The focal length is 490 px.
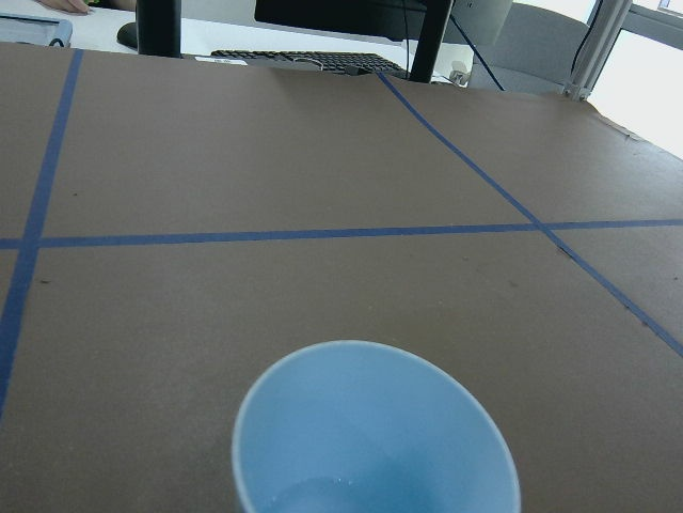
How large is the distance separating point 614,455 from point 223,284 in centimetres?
23.5

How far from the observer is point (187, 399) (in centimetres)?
23.1

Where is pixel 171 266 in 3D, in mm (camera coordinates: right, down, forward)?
(-106, 7, 305)

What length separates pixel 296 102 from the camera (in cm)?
58.4

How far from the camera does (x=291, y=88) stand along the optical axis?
62.4 cm

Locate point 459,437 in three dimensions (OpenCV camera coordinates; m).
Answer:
(0.037, 0.058, 0.156)

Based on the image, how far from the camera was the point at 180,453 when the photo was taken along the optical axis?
210 millimetres

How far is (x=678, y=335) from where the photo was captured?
0.36 meters

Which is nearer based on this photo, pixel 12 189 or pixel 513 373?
pixel 513 373

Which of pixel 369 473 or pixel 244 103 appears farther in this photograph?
pixel 244 103

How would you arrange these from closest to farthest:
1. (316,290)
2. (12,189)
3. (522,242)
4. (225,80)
1. (316,290)
2. (12,189)
3. (522,242)
4. (225,80)

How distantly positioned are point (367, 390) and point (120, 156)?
12.74 inches

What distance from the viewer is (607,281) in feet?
1.30

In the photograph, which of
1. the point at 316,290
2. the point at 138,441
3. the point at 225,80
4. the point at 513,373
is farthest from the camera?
the point at 225,80

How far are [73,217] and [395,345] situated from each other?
22.6 cm

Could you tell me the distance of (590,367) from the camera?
308mm

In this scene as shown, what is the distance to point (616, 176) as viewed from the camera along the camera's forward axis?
600 mm

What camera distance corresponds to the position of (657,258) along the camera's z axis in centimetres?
44.9

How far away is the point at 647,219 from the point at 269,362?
0.45 metres

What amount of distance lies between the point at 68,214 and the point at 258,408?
0.818 ft

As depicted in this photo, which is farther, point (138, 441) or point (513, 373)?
point (513, 373)

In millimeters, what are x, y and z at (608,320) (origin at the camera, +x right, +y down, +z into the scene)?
(192, 47, 353)

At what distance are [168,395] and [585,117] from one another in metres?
0.80
